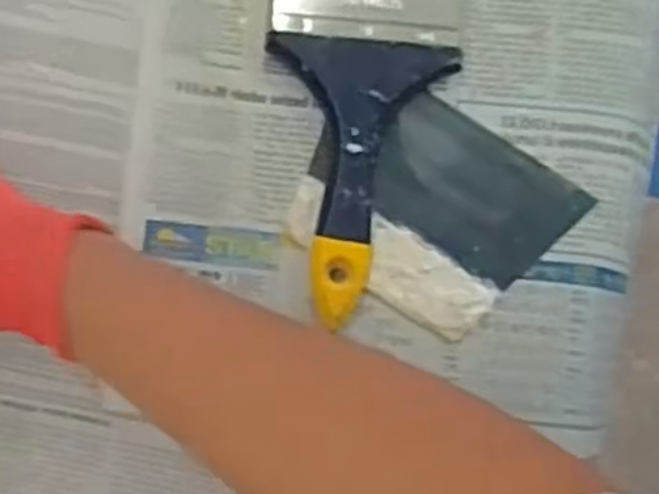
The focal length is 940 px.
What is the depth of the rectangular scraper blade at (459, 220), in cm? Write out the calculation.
Endpoints: (322, 137), (530, 274)
Real size ≈ 12.5 cm
Apparent size = sqrt((530 - 322)^2 + (274 - 137)^2) = 249 px
Depth = focal length * real size / apparent size = 940 * 12.5 / 249 = 47.2 cm
